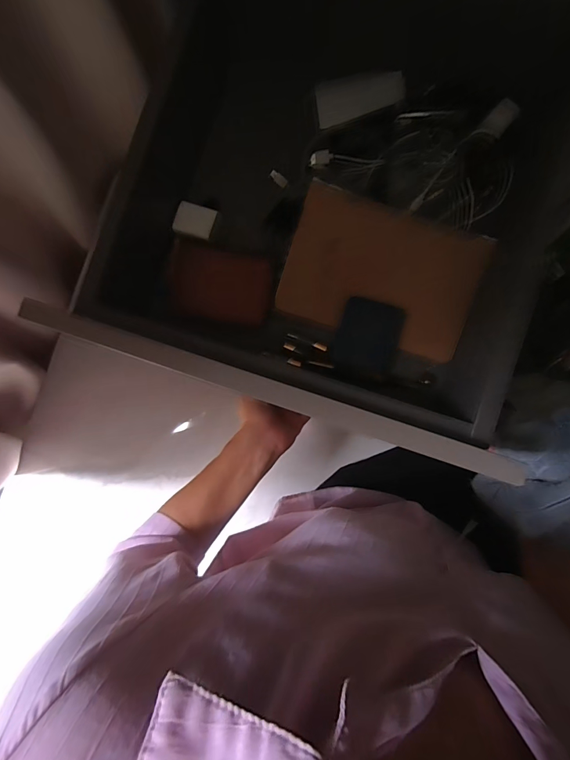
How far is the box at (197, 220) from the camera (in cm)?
40.9
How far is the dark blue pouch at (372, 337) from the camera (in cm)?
39.3
